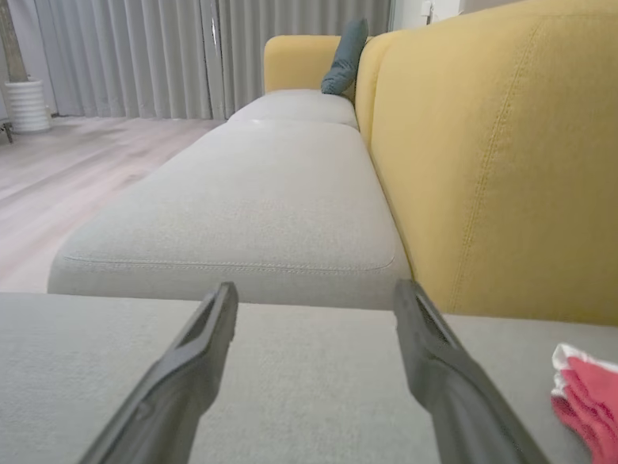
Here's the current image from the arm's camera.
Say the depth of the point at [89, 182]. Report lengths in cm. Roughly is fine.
Roughly 198 centimetres from the viewpoint.
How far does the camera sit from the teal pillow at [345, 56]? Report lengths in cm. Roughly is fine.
I'd say 225 centimetres.
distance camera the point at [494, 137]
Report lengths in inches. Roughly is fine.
Looks like 17 inches.
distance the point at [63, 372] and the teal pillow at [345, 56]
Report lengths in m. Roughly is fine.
Around 2.27 metres, point to point.
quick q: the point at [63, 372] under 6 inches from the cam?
Nope
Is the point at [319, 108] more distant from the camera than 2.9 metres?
Nope
